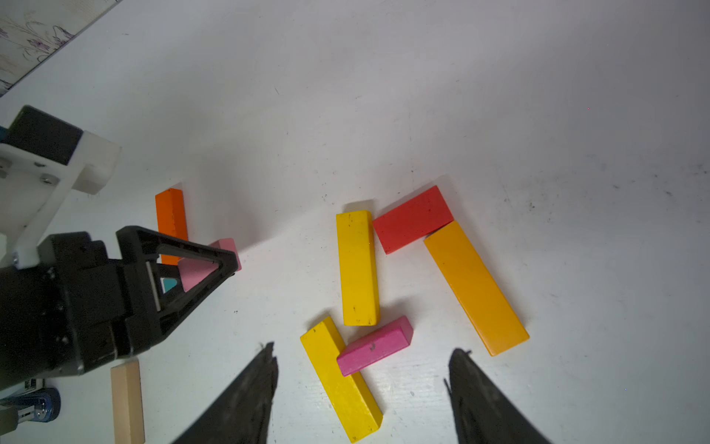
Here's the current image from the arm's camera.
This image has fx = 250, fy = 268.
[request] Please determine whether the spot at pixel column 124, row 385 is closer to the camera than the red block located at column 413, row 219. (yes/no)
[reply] no
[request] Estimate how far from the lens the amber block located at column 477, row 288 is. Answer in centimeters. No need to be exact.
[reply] 18 cm
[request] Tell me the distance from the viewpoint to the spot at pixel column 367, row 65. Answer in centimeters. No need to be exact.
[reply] 24 cm
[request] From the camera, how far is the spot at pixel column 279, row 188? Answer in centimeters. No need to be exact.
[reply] 26 cm
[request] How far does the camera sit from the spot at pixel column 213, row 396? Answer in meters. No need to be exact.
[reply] 0.27 m
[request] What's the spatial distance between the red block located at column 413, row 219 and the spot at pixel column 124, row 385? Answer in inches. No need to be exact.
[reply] 15 in
